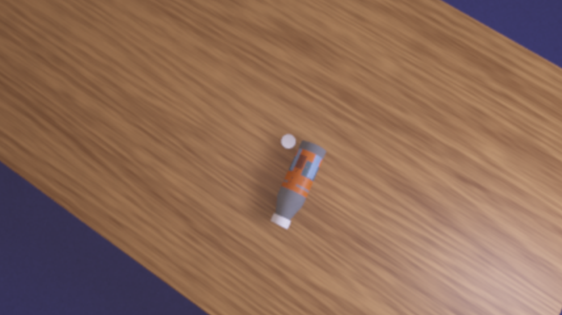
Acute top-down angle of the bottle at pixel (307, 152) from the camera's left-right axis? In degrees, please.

about 65°

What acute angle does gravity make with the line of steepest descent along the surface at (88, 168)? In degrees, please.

about 90°

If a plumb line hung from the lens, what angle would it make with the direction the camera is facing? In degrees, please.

about 9°

